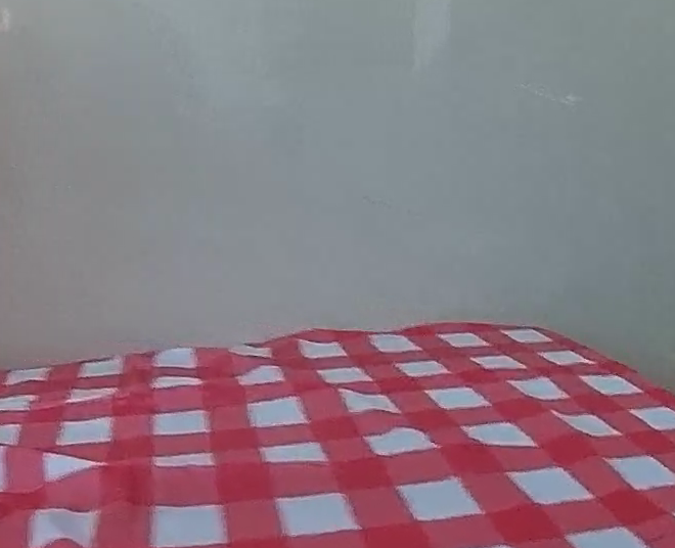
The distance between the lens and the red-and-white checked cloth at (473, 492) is 32.8 cm.
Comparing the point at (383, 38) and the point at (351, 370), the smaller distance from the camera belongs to the point at (351, 370).
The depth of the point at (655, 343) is 67.3 cm.
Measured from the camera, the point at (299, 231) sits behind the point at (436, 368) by 8.3 cm.
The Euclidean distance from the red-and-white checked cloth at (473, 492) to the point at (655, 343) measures 42.1 cm.
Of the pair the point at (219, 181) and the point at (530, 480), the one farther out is the point at (219, 181).
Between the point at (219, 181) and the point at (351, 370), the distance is 18.1 cm.
